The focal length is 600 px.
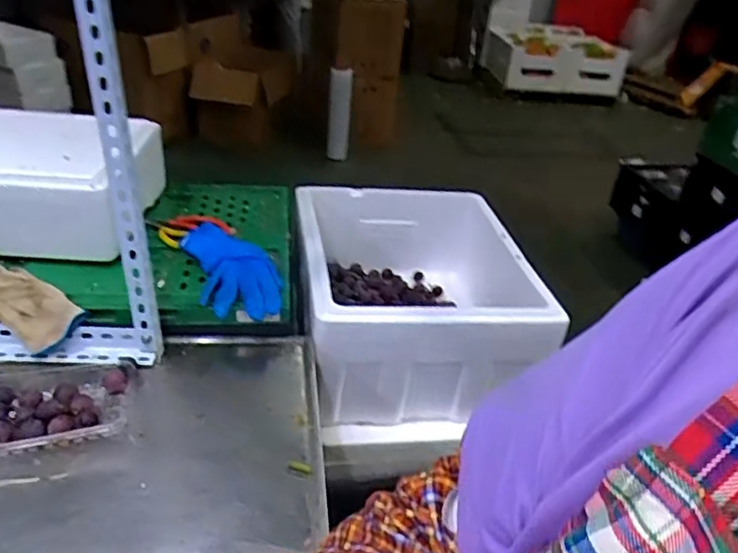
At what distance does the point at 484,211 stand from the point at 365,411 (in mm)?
420

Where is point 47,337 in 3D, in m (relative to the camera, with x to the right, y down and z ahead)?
(-0.400, 0.076, 0.741)

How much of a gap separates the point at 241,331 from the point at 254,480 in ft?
0.75

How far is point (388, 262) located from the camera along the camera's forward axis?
3.877ft

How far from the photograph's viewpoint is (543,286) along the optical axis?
881 mm

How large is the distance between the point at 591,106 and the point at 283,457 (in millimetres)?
2116

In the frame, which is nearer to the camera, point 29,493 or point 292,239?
point 29,493

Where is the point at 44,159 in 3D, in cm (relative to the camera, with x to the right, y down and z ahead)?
(-54.9, -19.8, 100.9)

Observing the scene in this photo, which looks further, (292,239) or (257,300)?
(292,239)

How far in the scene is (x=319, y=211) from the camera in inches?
43.49

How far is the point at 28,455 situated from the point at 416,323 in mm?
470

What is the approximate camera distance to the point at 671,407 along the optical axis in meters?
0.18

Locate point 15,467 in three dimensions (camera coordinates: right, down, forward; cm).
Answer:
(-35.7, 19.3, 60.2)

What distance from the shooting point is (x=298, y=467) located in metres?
0.63

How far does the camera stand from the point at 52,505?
0.57 meters

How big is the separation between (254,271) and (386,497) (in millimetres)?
529

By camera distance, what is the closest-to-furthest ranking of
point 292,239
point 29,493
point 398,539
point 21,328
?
point 398,539
point 29,493
point 21,328
point 292,239

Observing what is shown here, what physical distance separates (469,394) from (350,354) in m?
0.20

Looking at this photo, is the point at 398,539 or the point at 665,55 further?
the point at 665,55

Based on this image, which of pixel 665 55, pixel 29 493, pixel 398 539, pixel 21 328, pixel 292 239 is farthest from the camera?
pixel 665 55

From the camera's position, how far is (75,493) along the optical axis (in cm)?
58.4

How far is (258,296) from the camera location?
0.80m

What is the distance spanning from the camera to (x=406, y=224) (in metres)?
1.12
